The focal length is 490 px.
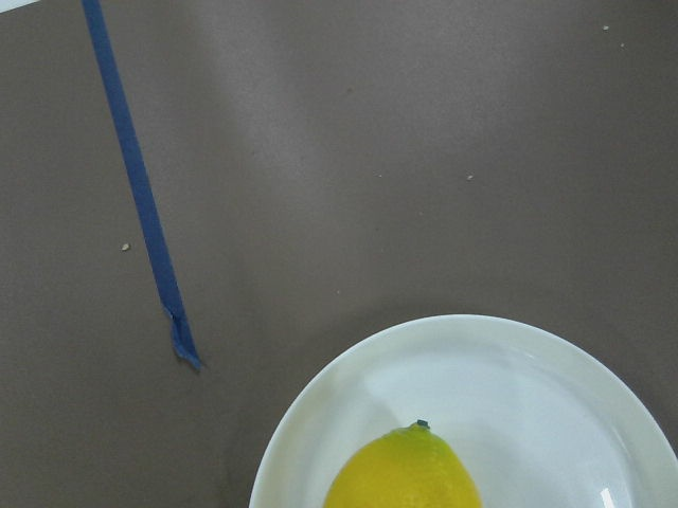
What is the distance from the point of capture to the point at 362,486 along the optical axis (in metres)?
0.177

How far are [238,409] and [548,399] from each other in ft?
0.459

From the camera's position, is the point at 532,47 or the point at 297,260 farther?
the point at 532,47

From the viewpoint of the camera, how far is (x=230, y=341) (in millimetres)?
234

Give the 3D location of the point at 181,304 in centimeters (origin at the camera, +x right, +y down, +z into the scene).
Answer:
(-7.6, 2.3, 23.8)

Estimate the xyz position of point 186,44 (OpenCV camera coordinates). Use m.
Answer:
(-0.083, -0.115, 0.268)

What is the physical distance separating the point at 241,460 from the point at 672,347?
0.206 metres

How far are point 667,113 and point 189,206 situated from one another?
9.87 inches

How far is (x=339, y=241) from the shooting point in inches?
9.58

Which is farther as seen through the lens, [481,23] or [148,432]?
[481,23]

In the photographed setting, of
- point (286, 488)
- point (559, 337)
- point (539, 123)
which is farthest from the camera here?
point (539, 123)

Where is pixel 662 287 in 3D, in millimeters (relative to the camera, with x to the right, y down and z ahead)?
(155, 15, 235)

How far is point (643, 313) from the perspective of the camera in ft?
0.763

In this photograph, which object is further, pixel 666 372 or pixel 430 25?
pixel 430 25

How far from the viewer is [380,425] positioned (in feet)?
0.723

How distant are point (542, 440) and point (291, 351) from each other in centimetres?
11.9

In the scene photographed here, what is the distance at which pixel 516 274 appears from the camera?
0.781 feet

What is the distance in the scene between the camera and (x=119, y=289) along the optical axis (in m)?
0.240

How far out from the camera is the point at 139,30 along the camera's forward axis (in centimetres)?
27.0

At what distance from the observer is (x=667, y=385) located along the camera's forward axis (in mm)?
225

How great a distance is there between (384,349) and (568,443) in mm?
90

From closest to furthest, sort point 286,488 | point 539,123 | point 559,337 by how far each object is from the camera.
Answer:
point 286,488 → point 559,337 → point 539,123

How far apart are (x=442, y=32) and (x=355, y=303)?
0.155m
